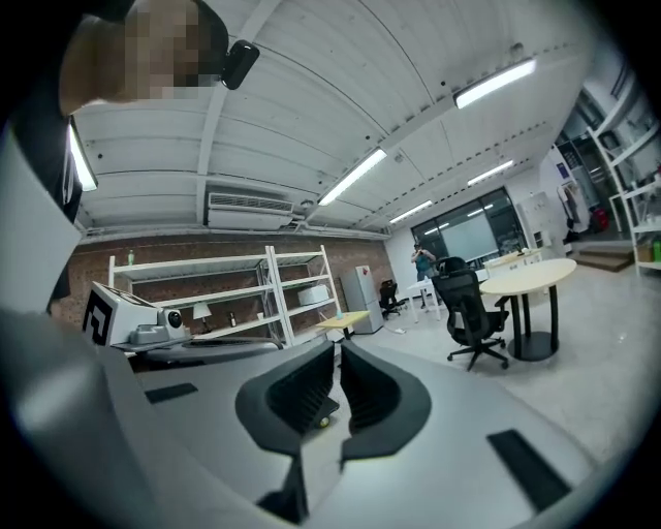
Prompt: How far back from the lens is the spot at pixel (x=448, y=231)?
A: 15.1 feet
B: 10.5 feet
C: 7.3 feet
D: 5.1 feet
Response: A

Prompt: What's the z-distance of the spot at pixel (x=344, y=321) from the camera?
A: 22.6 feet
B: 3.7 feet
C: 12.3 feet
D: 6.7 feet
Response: D

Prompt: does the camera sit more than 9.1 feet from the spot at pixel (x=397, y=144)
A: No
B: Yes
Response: A

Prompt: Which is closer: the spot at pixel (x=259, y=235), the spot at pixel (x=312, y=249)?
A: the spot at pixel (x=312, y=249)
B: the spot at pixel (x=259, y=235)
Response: B

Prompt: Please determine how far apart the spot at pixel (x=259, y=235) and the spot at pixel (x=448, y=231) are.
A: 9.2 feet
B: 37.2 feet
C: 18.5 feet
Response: C

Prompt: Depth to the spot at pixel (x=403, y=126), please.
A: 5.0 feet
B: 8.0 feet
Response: A

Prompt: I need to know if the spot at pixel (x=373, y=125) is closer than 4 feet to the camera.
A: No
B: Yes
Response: A

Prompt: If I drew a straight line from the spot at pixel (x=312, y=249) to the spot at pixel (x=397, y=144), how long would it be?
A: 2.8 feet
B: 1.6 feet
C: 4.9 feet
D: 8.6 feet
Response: D

